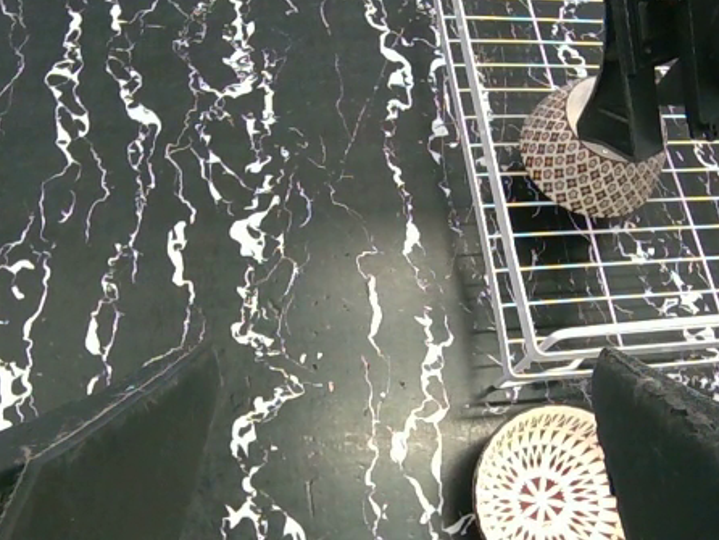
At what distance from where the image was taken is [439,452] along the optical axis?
43.6 centimetres

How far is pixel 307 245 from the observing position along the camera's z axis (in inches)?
19.36

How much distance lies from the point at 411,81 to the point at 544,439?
327 millimetres

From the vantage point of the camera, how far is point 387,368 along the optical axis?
45.7 cm

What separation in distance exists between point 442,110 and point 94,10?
0.316m

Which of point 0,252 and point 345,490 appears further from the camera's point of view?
point 0,252

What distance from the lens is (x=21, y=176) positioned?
1.638ft

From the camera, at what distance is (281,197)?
50.7 centimetres

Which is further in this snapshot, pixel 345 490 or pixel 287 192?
pixel 287 192

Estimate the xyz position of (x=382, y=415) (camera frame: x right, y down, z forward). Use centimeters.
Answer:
(1.7, 10.2, 44.3)

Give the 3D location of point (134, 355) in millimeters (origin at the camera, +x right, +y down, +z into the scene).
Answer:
(-155, 59, 450)

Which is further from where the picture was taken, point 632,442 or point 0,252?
point 0,252

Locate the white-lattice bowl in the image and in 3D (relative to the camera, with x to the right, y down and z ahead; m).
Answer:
(552, 498), at (0.130, 0.154, 0.414)

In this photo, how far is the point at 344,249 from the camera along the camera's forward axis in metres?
0.493

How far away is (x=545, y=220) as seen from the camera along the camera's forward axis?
513 millimetres

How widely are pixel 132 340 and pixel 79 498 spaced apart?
1.279ft

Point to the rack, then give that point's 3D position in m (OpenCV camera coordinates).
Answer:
[490, 273], at (0.099, 0.002, 0.471)

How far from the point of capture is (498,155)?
537mm

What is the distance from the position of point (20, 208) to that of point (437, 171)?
0.322 metres
